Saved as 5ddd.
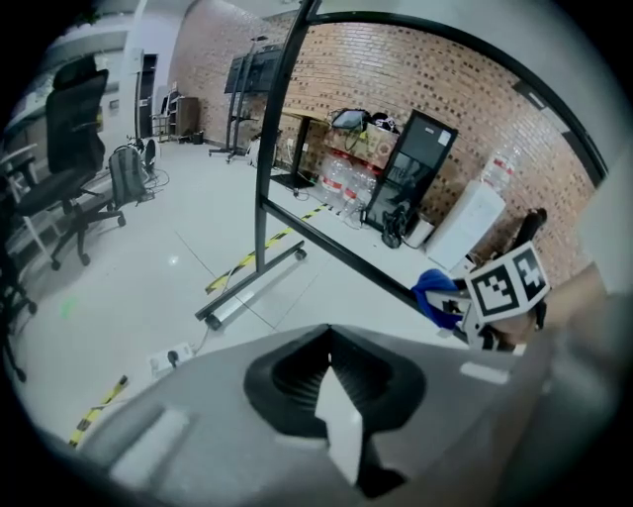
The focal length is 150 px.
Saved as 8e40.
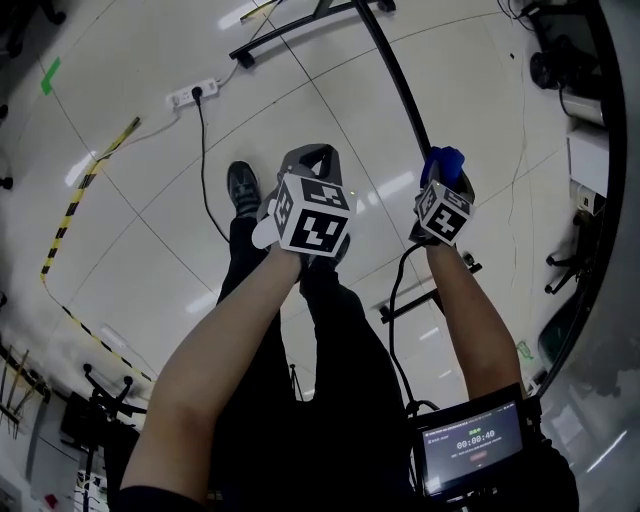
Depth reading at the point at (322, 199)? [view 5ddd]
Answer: ~133.9 cm
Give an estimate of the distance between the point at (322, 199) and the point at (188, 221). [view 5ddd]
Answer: ~105.8 cm
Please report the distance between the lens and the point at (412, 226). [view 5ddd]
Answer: ~119.5 cm
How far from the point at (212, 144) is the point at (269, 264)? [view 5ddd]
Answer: ~316.6 cm
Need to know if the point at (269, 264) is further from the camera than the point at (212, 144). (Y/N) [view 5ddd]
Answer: N
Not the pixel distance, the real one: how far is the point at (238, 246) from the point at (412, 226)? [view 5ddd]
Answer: ~131.1 cm
